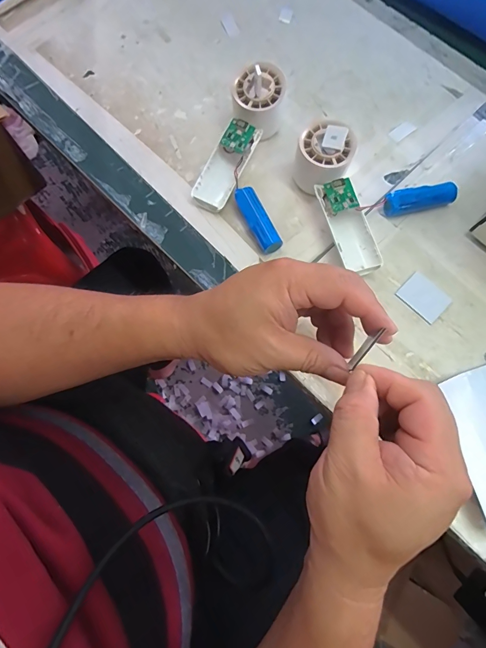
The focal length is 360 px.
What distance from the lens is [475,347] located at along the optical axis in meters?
0.34

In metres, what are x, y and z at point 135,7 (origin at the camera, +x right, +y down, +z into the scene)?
(-0.140, -0.411, 0.462)

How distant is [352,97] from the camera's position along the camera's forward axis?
0.43m

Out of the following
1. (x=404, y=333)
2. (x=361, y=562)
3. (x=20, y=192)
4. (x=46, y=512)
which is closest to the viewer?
(x=361, y=562)

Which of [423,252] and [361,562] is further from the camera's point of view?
[423,252]

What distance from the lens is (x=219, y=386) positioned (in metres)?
1.04

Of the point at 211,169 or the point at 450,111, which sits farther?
the point at 450,111

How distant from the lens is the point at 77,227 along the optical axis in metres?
1.17

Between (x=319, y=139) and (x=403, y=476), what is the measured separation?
0.31 m

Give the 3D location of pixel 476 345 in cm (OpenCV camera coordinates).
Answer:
(22.7, 2.1, 34.5)

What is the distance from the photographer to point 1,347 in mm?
259

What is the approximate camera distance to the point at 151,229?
381 mm

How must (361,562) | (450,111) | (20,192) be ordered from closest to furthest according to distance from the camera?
(361,562) < (450,111) < (20,192)

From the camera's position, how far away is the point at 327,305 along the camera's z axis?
23.4cm

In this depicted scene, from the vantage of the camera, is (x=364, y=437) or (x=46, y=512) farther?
(x=46, y=512)

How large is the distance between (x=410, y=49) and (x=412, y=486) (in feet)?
1.68

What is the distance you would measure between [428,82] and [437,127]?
0.07 meters

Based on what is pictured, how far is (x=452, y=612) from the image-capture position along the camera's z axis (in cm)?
68.6

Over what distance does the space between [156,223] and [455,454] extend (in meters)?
0.34

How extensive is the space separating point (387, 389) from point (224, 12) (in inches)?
20.30

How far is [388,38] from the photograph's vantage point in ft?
1.46

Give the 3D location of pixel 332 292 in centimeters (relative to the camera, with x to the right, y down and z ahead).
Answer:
(5.7, -2.0, 22.9)

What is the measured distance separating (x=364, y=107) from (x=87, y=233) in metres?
1.00
